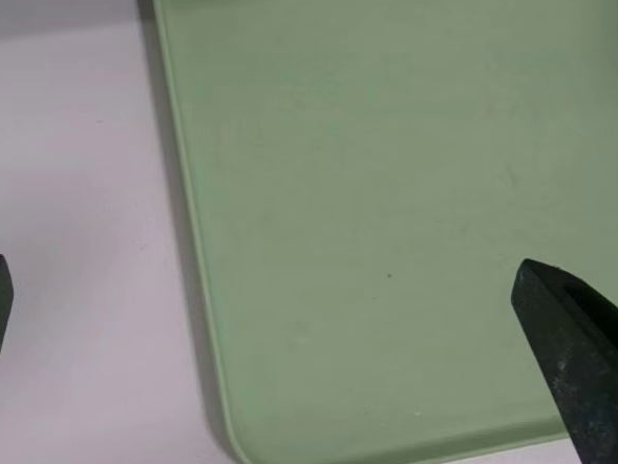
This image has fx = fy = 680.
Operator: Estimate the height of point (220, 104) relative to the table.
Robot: Its height is 0.000 m.
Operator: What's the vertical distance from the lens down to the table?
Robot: The camera is at 0.309 m.
